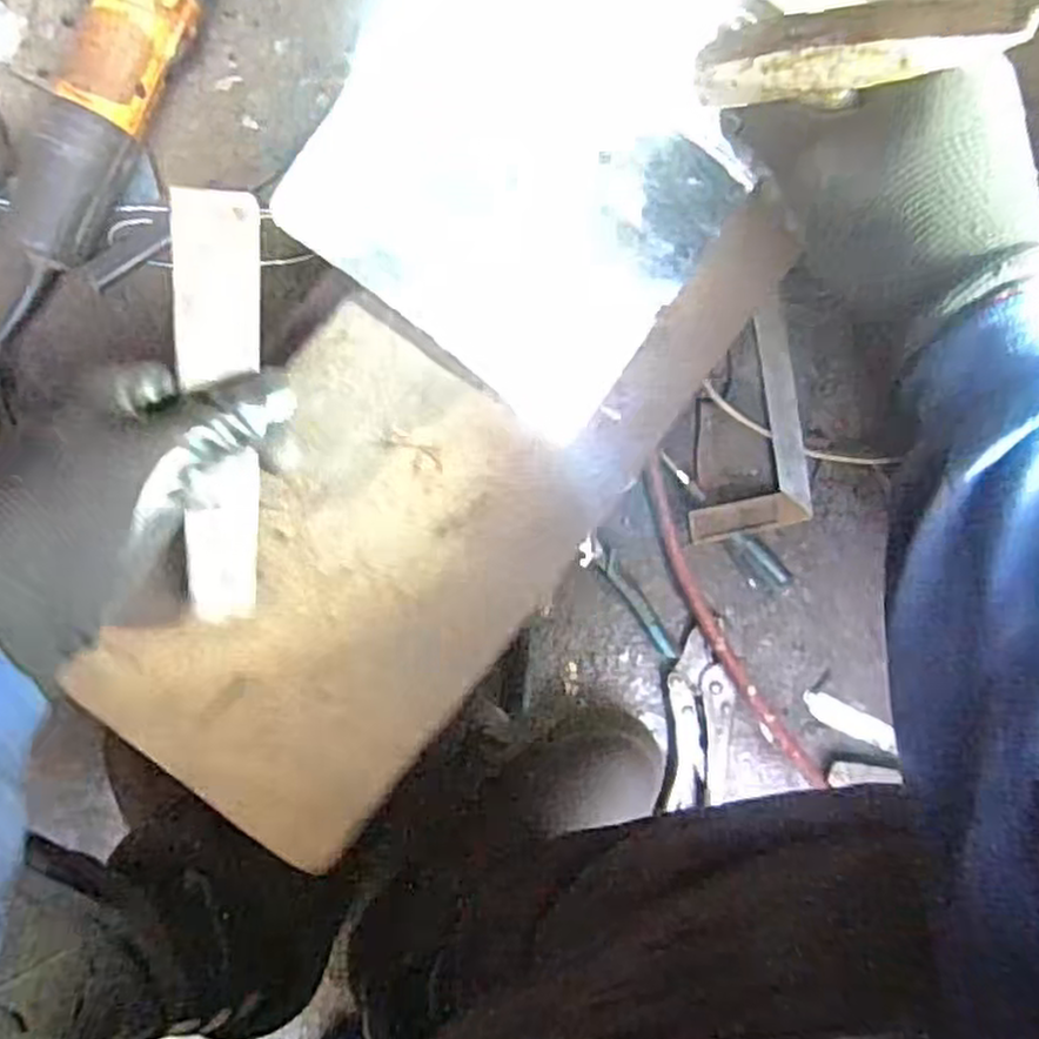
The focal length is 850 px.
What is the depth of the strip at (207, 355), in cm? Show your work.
Edges: (212, 190), (212, 625)
Actual span ≈ 18.1 cm
Span in pixels = 625 - 190 = 435 px
Depth = focal length · actual span / span in pixels = 850 · 18.1 / 435 = 35.4 cm
